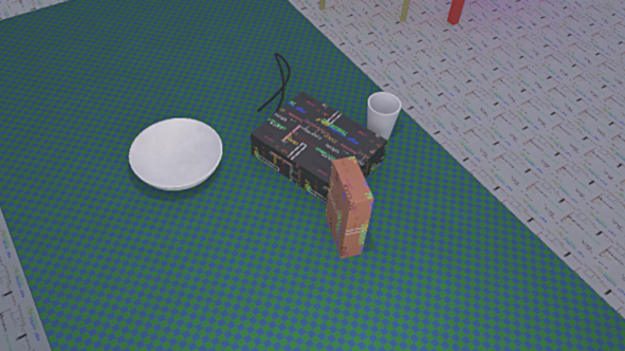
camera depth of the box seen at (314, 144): 44.6 inches
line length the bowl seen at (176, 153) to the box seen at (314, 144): 11.3 inches
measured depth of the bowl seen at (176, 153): 46.3 inches
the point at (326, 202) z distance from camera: 44.0 inches
